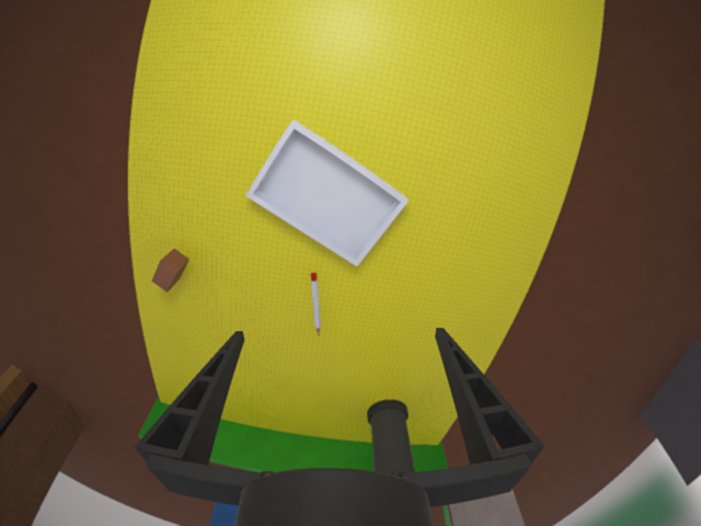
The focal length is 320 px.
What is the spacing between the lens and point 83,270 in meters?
1.154

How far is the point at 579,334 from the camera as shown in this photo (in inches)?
53.44

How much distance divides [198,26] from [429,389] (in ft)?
2.518

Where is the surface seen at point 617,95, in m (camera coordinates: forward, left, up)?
(0.856, -1.097, 0.687)

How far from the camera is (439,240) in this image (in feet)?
1.565

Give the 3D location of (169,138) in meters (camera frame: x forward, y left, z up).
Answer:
(0.399, 0.271, 0.186)

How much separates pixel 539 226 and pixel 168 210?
0.608m

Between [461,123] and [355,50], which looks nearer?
[355,50]

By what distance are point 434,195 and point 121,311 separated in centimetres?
150.7

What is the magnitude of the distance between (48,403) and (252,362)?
2.508 meters

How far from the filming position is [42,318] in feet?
4.224

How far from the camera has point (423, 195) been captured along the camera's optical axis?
44.7 cm

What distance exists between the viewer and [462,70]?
36.9 cm

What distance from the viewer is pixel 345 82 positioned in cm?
37.9

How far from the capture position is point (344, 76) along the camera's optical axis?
14.75 inches

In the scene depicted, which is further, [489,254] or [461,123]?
[489,254]

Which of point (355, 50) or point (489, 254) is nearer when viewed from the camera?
point (355, 50)
